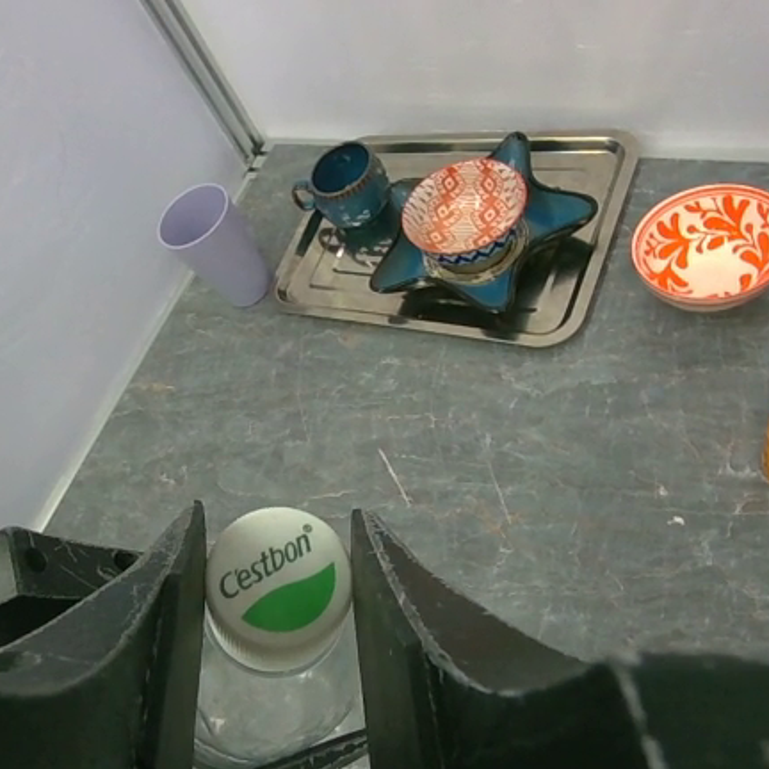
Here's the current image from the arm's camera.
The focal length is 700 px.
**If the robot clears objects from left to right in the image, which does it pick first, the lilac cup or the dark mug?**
The lilac cup.

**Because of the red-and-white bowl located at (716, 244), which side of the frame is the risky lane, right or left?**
Right.

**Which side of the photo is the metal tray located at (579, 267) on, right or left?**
Right.

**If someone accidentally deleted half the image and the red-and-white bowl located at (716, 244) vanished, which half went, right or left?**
Right.

